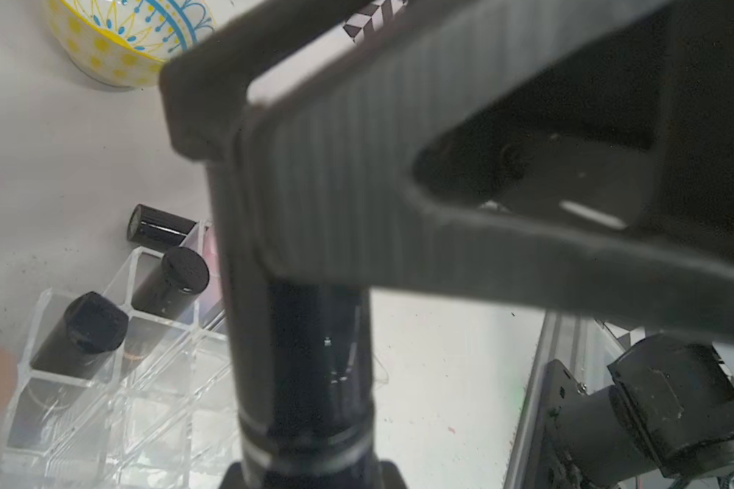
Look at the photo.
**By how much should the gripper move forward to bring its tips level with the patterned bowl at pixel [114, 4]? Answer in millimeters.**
318 mm

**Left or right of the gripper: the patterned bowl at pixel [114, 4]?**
Left

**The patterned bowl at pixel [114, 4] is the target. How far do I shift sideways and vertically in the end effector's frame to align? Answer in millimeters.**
132 mm left, then 41 mm up

